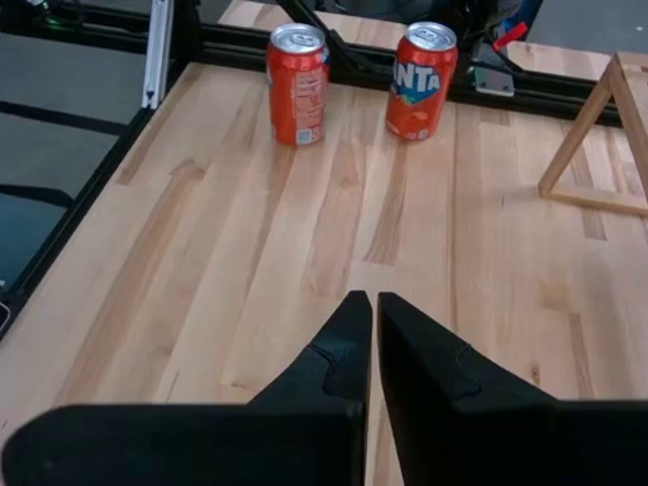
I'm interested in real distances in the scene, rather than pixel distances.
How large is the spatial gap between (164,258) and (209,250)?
0.141 ft

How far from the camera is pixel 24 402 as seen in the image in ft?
1.126

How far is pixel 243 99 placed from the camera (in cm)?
57.1

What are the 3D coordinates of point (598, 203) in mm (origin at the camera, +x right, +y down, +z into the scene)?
(307, -45, 475)

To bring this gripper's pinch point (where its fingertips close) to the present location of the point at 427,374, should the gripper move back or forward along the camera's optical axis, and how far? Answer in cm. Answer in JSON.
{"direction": "back", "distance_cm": 4.3}

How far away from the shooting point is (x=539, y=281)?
1.378 ft

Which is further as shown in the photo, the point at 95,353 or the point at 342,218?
the point at 342,218

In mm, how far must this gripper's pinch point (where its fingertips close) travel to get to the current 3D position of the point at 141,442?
79

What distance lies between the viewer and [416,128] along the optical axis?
0.510 metres

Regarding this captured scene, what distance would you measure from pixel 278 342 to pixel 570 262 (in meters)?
0.300

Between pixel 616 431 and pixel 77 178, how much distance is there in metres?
1.798

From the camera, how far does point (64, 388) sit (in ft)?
1.150

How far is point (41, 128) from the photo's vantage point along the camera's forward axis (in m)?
1.722

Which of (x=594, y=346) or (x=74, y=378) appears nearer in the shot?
(x=74, y=378)

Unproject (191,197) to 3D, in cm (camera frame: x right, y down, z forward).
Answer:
(-14.0, -4.8, 47.0)

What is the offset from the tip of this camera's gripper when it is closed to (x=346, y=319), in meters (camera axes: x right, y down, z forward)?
(-0.010, -0.002, -0.020)

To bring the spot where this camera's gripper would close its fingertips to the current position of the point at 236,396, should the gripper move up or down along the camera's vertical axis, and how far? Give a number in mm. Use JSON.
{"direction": "down", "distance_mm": 104}

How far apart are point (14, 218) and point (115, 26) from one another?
31.0 centimetres

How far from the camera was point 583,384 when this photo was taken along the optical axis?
1.187 ft

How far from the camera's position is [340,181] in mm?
490

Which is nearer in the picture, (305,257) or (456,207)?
(305,257)

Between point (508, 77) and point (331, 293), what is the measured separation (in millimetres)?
396

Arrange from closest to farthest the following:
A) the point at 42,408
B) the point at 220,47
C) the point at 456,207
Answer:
the point at 42,408
the point at 456,207
the point at 220,47

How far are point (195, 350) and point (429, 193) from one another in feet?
0.952

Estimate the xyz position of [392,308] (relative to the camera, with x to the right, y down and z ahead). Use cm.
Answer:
(1.5, 1.4, 9.5)

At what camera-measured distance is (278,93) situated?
463 millimetres

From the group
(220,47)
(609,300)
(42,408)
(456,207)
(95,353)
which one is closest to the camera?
(42,408)
